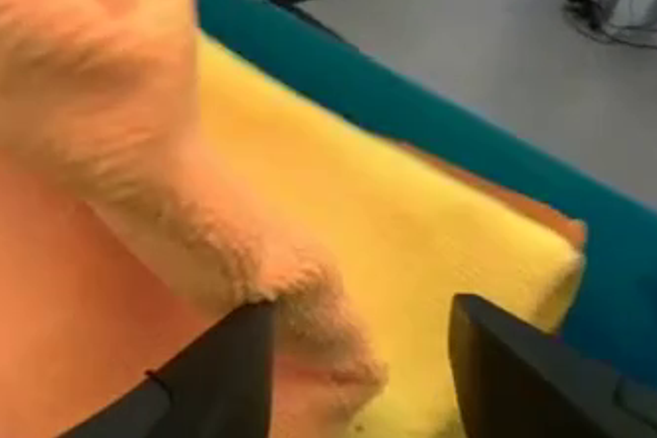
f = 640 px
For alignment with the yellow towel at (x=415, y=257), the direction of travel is right.
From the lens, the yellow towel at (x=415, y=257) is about 15.2 centimeters away.
